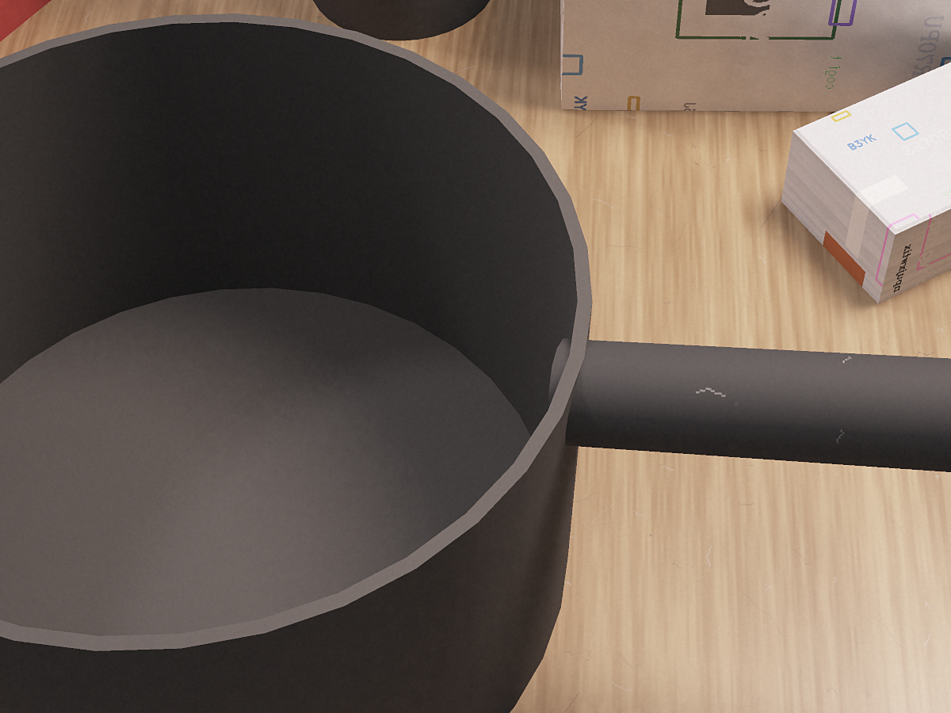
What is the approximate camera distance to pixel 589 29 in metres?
0.514

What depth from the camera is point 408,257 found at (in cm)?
46.4

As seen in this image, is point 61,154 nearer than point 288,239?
Yes

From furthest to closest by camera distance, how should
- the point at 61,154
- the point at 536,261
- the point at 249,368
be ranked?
the point at 249,368
the point at 61,154
the point at 536,261

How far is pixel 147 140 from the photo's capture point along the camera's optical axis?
447mm

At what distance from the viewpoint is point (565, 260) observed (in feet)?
1.267

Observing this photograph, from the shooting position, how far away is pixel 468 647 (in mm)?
368

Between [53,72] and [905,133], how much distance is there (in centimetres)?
22.5

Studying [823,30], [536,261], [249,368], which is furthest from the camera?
[823,30]

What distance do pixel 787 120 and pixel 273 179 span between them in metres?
0.164

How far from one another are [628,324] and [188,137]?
0.416ft

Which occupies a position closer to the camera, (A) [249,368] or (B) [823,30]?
(A) [249,368]

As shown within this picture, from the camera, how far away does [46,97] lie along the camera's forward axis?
42.6 cm

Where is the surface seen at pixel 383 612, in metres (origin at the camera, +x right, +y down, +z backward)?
(-0.017, 0.047, -0.332)

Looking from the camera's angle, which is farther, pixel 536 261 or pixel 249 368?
pixel 249 368

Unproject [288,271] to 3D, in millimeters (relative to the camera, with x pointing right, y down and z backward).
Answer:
(-50, -23, -486)

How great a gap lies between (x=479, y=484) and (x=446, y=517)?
0.013m

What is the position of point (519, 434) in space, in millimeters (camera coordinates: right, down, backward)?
(11, 20, -459)

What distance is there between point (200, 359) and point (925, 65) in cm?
22.3

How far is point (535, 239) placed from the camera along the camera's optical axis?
408mm

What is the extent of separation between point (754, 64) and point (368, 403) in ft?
0.509

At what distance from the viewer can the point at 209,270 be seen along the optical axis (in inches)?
19.11

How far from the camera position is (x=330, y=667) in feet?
1.108
